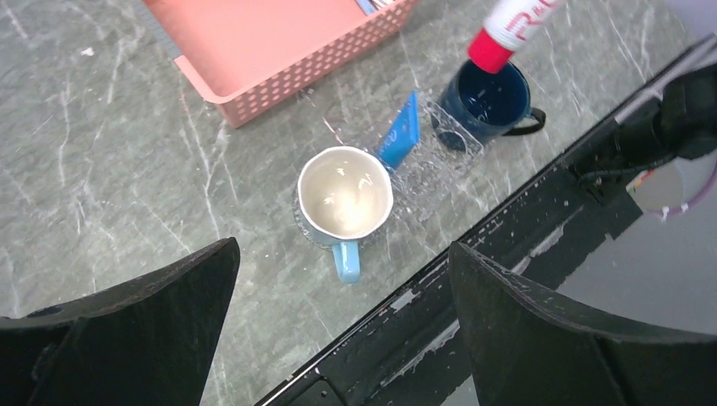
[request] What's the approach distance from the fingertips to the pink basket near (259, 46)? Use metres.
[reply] around 0.358 metres
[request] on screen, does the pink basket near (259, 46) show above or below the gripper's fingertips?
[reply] above
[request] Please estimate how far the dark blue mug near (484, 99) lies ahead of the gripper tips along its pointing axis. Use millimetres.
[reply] around 316 millimetres
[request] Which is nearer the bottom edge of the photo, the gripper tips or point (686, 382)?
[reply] point (686, 382)
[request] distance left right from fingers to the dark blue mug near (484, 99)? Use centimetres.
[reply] right: 16.3 centimetres
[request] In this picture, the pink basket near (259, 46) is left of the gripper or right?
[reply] left
